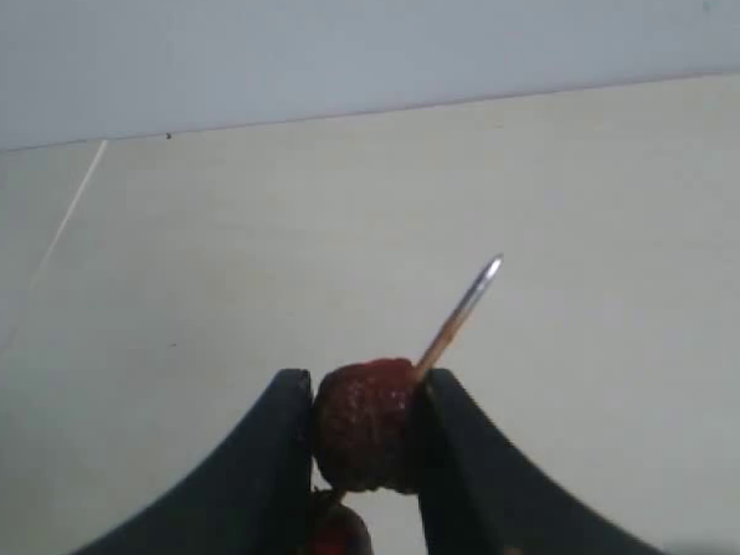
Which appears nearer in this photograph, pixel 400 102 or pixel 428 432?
pixel 428 432

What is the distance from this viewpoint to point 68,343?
0.54m

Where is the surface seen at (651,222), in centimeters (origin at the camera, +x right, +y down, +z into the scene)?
(12.9, -2.5, 28.3)

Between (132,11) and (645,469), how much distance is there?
0.40 meters

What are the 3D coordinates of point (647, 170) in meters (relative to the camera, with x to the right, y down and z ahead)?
(0.133, -0.051, 0.294)

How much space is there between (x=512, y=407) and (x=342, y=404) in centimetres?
20.0

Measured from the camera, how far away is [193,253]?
486 mm

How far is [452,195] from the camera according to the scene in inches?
14.02

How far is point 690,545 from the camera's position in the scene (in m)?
0.23

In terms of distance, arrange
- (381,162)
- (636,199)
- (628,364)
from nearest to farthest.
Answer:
(628,364) < (636,199) < (381,162)

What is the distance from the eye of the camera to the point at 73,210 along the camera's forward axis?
0.64 m

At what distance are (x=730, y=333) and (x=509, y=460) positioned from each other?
0.20 metres

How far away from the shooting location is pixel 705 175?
0.28 metres

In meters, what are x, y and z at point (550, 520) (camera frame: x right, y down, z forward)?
(0.020, 0.027, 0.071)

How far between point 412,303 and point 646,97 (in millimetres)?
160

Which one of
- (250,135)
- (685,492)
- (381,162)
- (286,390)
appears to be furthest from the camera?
(250,135)

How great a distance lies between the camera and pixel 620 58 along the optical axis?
30.4 cm

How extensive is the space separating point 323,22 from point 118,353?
11.96 inches

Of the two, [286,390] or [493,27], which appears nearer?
[286,390]

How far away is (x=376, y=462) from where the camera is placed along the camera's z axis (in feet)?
0.34

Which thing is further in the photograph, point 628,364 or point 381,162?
point 381,162

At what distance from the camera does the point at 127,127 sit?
613mm

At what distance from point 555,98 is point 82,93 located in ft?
1.46
